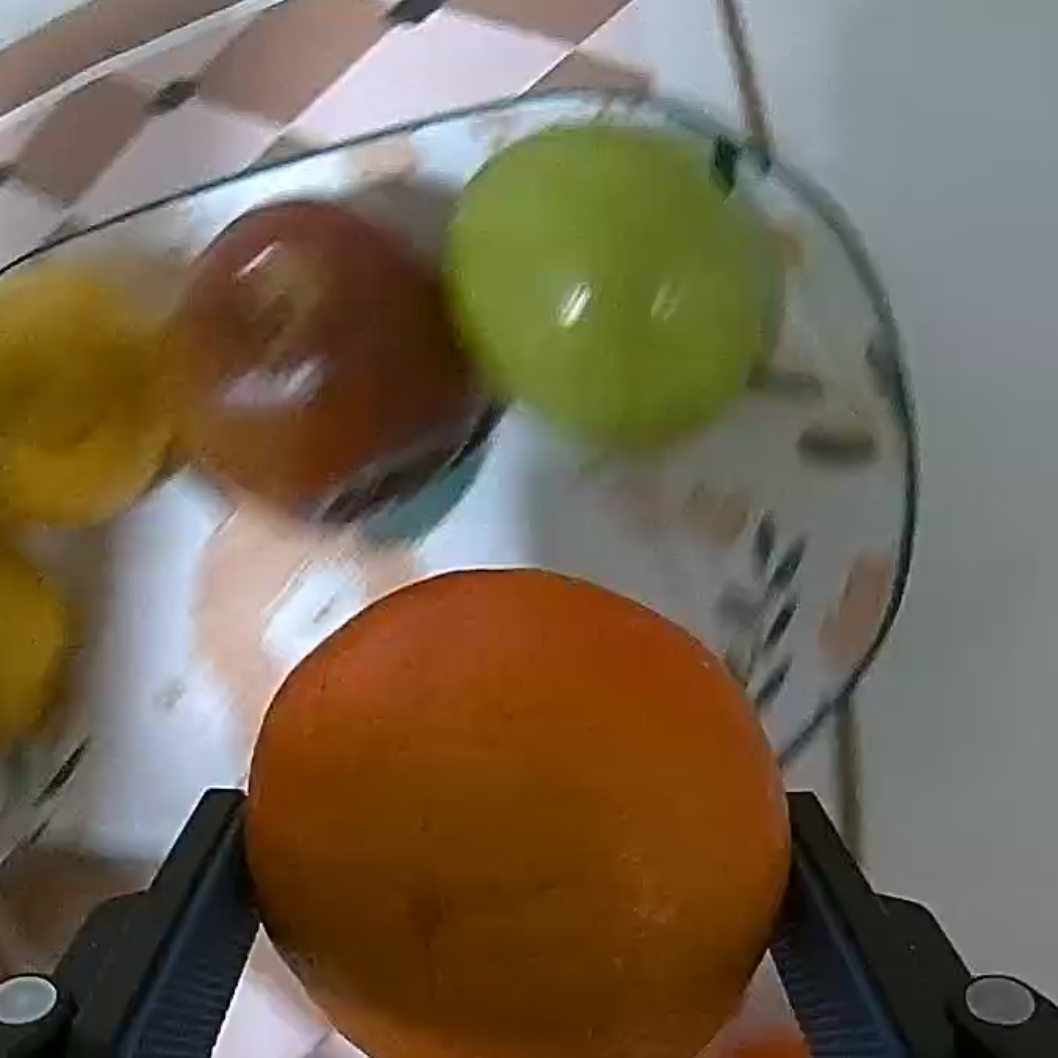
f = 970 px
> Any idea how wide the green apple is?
5.9 centimetres
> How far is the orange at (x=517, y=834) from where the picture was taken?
9.2 centimetres
